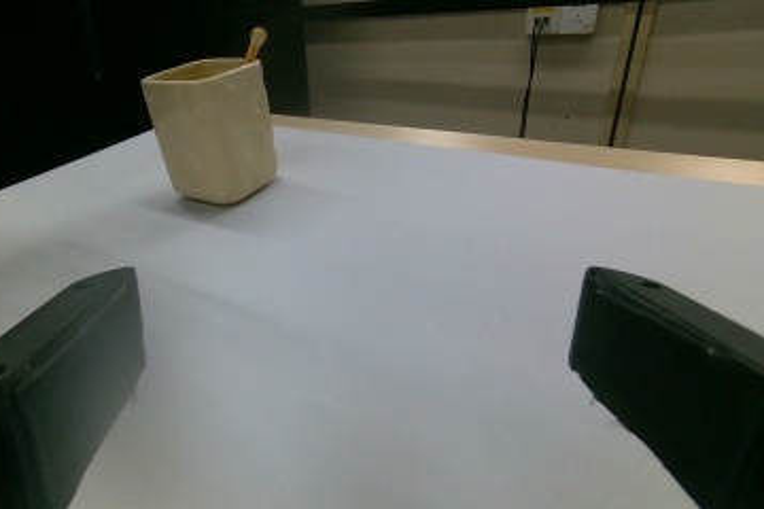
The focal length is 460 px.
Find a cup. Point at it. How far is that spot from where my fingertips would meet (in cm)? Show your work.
Where the fingertips would meet: pixel (352, 280), depth ≈ 11.2 cm
Cup: pixel (204, 96), depth ≈ 35.3 cm
Forward = object depth − fingertip depth = 35.3 − 11.2 = 24.1 cm
Right of the fingertips ≈ -9.4 cm
Down from the fingertips ≈ -12.7 cm
Straight-line distance = √(forward² + right² + down²) = √(24.1² + (-9.4)² + (-12.7)²) = 28.8 cm
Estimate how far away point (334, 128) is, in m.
0.619
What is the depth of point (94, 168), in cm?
55.1
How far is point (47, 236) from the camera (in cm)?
40.8
